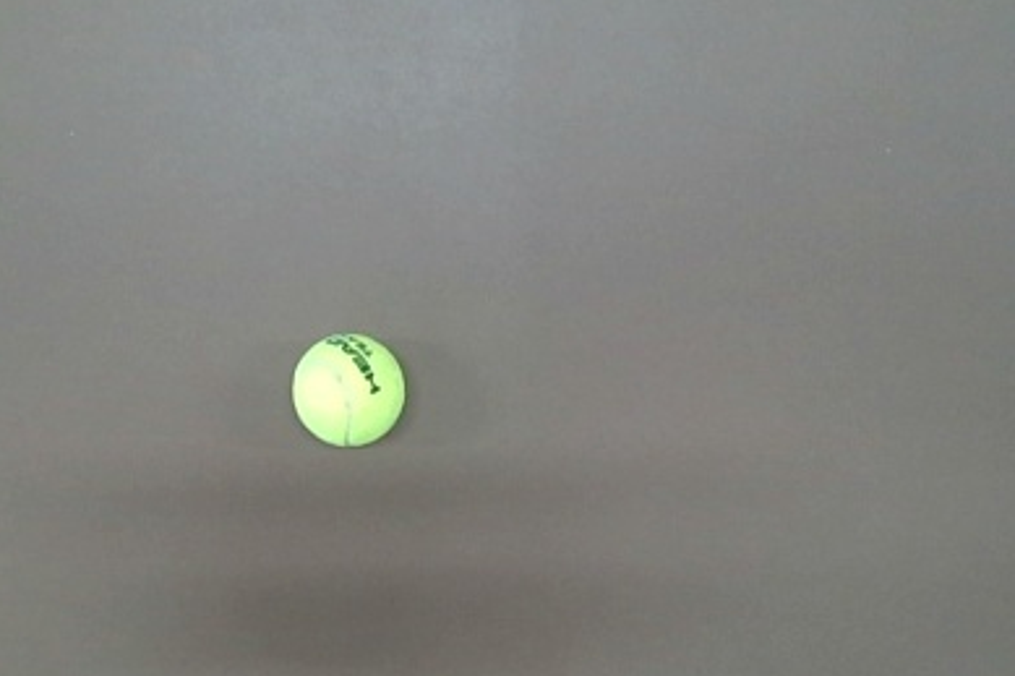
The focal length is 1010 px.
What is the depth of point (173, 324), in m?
0.63
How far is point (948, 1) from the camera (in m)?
0.59
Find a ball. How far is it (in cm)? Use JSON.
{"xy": [350, 379], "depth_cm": 57.9}
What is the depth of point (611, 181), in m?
0.61
